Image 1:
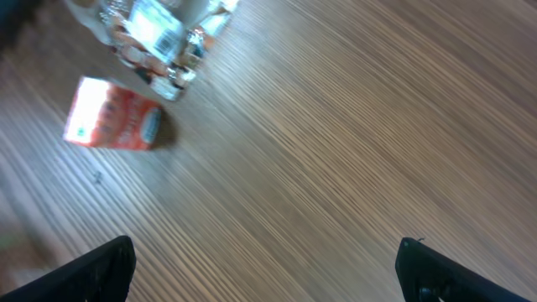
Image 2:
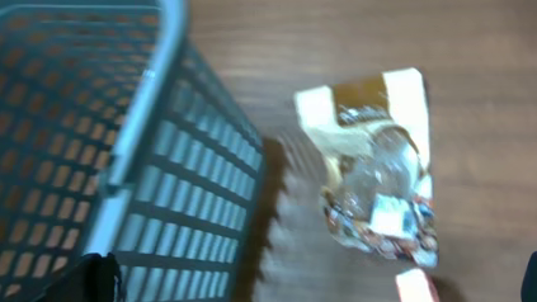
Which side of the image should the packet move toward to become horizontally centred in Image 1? right
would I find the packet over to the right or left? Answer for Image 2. right
